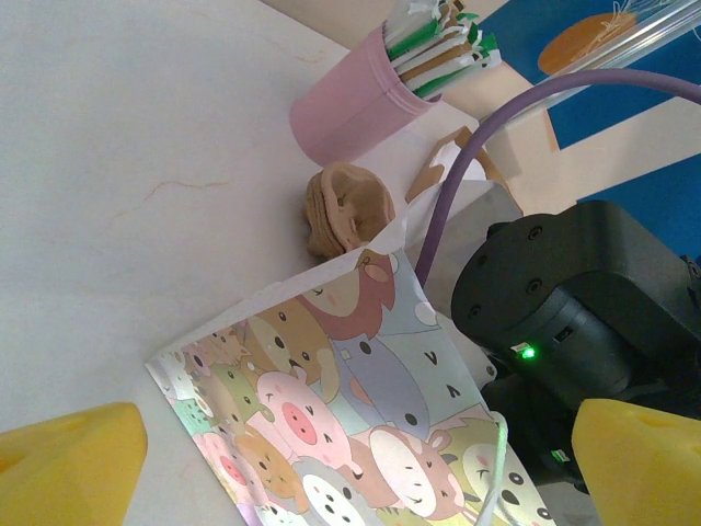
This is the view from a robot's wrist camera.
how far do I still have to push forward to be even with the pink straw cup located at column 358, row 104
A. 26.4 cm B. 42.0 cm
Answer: B
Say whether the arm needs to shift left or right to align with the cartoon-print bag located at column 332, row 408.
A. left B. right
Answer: A
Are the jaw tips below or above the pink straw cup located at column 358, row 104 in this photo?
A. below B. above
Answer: A
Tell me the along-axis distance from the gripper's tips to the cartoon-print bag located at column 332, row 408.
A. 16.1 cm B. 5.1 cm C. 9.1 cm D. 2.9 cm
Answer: C
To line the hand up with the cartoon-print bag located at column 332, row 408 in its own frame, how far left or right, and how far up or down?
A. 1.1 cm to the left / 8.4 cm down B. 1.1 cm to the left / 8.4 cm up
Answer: A
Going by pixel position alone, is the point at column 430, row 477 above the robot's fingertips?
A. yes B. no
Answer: B
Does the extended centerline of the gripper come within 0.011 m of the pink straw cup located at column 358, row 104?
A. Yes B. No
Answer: B
